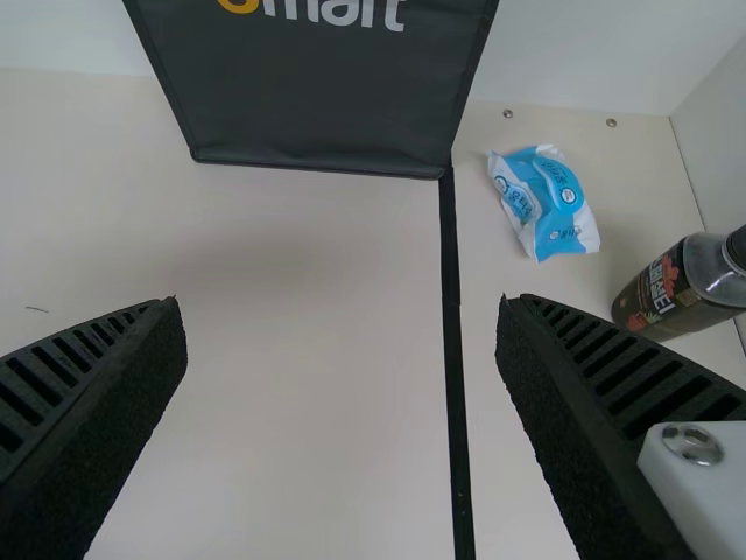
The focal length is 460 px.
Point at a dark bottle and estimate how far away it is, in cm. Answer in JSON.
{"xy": [681, 289], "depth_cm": 37.7}
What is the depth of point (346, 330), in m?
0.452
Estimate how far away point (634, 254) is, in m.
0.515
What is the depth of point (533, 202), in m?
0.484
